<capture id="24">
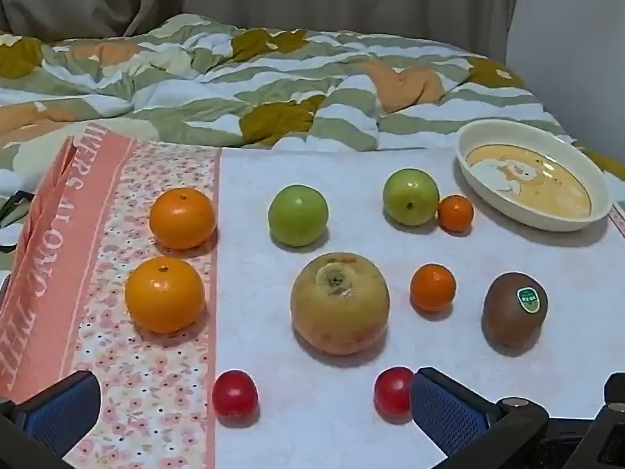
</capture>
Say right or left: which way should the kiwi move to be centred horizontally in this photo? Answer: Left.
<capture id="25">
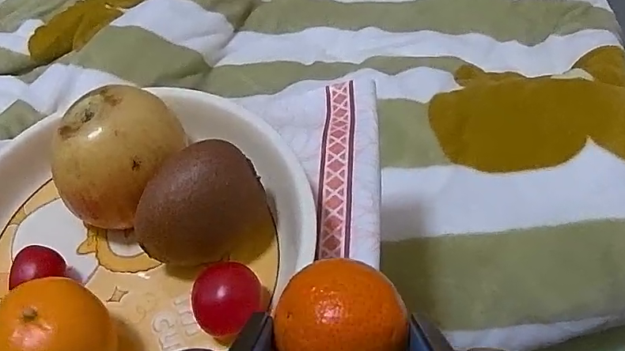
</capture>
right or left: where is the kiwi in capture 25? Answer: Left.
